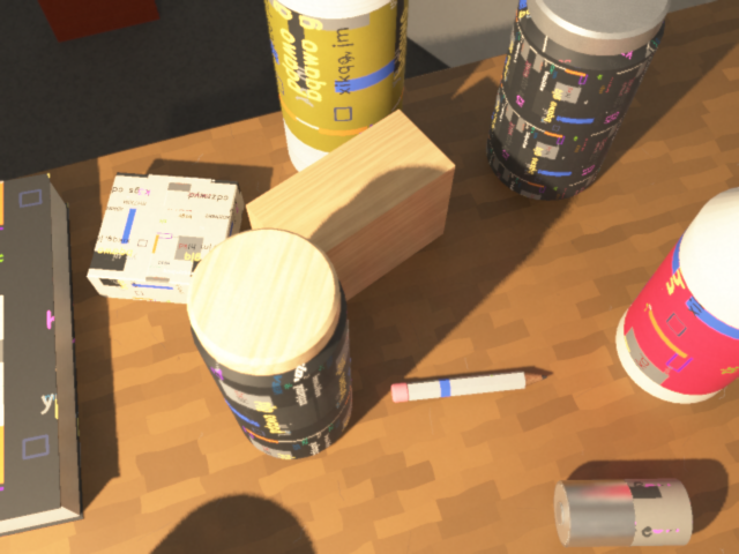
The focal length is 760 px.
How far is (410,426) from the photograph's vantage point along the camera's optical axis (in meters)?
0.430

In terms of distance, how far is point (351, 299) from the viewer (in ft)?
1.528

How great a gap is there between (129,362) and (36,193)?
4.64 inches

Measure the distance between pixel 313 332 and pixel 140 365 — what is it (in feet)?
0.628

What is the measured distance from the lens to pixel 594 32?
0.367 metres

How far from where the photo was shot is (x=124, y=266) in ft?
1.454

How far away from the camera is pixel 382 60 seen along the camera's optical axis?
40.5 cm

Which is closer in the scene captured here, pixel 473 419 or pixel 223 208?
pixel 473 419

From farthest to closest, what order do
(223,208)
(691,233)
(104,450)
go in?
(223,208)
(104,450)
(691,233)

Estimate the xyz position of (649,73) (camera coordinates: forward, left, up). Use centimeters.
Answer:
(54.6, -20.0, 14.6)

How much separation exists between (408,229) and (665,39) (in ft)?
0.887

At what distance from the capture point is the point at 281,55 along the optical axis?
0.411 meters

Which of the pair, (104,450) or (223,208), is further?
(223,208)

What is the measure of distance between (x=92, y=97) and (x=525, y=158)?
1472 millimetres

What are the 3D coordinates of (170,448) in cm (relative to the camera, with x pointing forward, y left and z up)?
(42.4, 11.1, -9.5)

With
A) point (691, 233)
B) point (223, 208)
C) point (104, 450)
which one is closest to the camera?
point (691, 233)

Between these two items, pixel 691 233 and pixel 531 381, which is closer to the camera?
pixel 691 233

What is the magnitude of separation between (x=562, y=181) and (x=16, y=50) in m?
1.665

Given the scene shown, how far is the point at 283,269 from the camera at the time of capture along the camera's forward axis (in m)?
0.307

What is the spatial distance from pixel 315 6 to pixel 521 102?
5.22 inches

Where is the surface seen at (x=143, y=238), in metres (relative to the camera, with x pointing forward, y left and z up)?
(0.451, 0.134, 0.023)

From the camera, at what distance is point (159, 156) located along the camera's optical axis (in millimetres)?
513

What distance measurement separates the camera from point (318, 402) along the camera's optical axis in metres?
0.344
